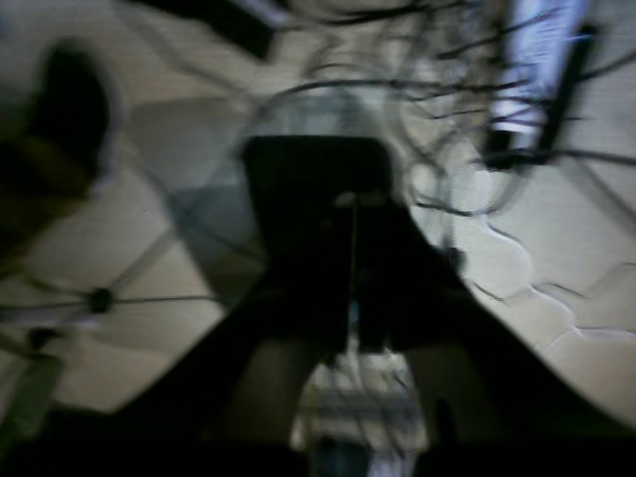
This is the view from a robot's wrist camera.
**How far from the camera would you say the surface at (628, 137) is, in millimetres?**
About 164 mm.

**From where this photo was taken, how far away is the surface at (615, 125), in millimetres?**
About 163 mm.

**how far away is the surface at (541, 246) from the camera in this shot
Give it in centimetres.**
About 21.4 cm.

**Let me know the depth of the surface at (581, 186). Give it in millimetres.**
About 184 mm.

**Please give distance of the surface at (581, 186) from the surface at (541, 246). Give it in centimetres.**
About 4.5 cm.

